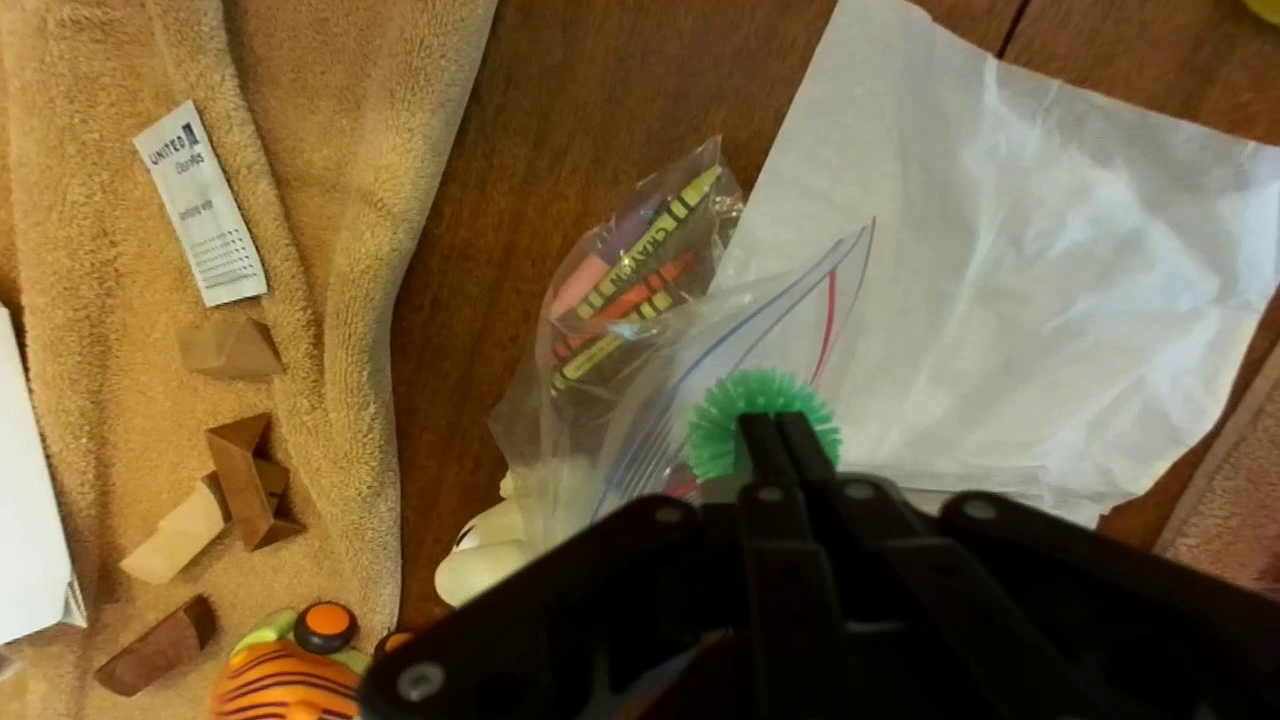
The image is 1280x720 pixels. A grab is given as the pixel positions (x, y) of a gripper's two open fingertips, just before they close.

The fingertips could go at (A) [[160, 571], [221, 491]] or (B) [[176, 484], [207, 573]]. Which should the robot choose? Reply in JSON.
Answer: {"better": "B", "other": "finger_hits_object"}

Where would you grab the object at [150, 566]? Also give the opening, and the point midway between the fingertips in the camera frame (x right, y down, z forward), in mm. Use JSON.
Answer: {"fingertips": [[188, 465], [238, 555]], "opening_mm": 52, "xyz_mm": [-215, 73, 365]}

